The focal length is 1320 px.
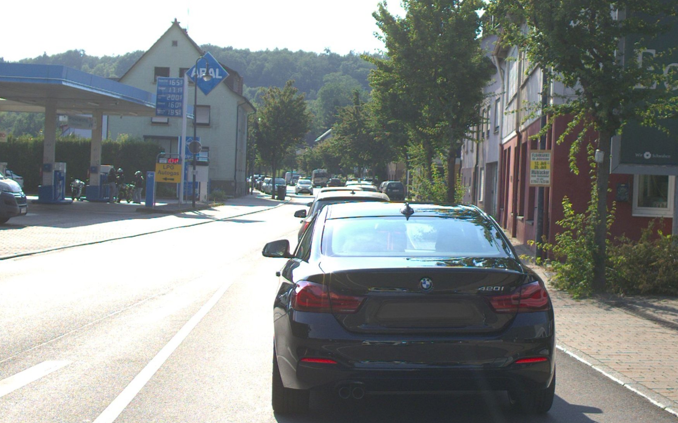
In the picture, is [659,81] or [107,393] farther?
[659,81]

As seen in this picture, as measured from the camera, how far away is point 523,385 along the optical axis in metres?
7.45

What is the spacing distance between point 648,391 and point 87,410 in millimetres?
4061

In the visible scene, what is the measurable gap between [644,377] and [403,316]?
11.8 feet

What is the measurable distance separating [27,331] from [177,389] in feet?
13.5

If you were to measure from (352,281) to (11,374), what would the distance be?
13.2 ft

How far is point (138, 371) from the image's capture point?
10596 millimetres

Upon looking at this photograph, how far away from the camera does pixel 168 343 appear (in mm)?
12585

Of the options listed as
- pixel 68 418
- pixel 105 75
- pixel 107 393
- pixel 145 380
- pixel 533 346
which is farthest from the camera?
pixel 105 75

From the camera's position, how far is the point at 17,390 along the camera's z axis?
9624 mm

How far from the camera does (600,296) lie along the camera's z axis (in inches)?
697

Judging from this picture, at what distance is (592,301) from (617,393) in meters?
7.54

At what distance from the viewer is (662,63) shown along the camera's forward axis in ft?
62.6

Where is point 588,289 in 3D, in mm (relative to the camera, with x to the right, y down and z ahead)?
(3535, 1090, 18756)

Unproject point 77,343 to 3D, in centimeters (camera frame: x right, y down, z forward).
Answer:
(-250, 126, 1264)

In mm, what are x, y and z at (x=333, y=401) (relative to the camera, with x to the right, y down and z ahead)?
(-34, 1067, 7475)

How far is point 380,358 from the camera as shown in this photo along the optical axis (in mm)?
7416

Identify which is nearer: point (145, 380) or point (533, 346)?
point (533, 346)

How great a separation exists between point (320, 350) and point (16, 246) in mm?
21909

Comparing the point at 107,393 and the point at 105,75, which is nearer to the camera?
the point at 107,393

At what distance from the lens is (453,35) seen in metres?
36.1

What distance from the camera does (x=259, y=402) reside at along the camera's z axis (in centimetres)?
914

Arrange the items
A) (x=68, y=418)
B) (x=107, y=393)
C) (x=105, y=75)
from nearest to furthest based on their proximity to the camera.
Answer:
(x=68, y=418)
(x=107, y=393)
(x=105, y=75)
